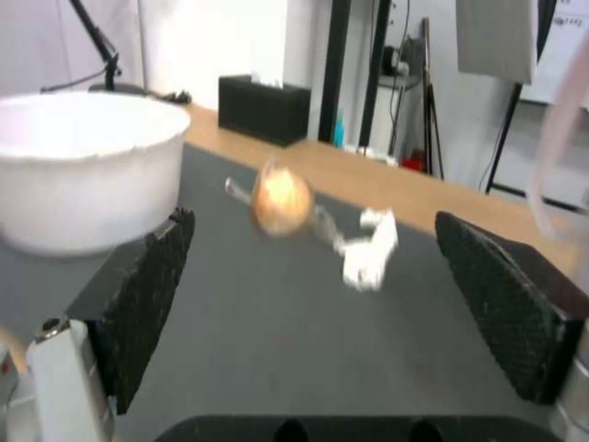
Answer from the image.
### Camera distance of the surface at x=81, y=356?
64 mm.

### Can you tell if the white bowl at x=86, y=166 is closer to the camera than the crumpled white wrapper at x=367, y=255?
Yes.

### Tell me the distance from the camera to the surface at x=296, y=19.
791 mm.

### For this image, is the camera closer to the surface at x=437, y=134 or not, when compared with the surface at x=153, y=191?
No.

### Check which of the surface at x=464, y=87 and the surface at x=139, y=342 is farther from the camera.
The surface at x=464, y=87.

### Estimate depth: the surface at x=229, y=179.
496 mm.

